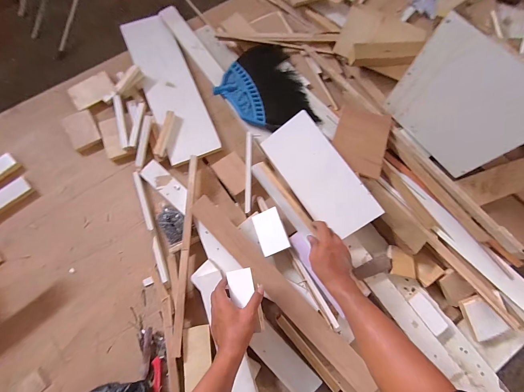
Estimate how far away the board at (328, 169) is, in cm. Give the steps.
Endpoints: (280, 127), (359, 229)
True size ≈ 33.2 cm
Size in the image = sqrt((359 - 280)^2 + (229 - 127)^2) = 129 px
Focal length ≈ 250 px
Distance from the camera = focal length * true size / size in the image = 250 * 33.2 / 129 = 64.3 cm
